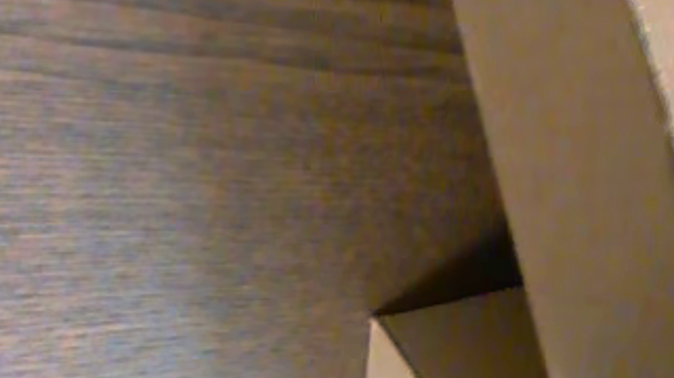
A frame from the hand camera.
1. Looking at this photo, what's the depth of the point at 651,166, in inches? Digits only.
2.8
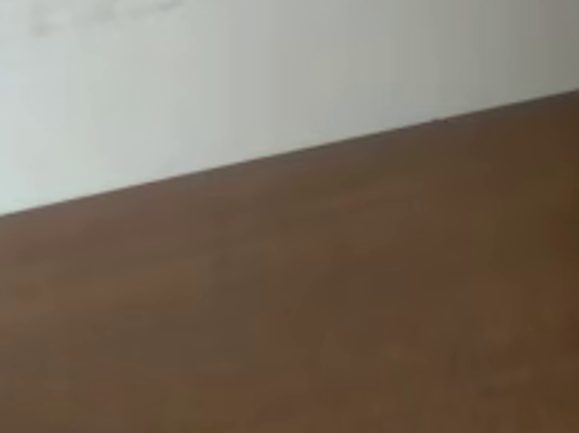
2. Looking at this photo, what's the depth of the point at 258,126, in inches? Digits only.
25.2
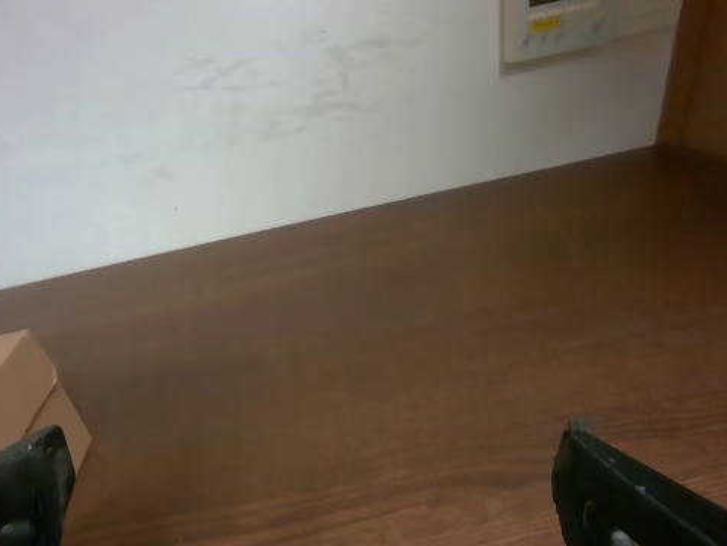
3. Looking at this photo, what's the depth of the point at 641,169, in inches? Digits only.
25.2
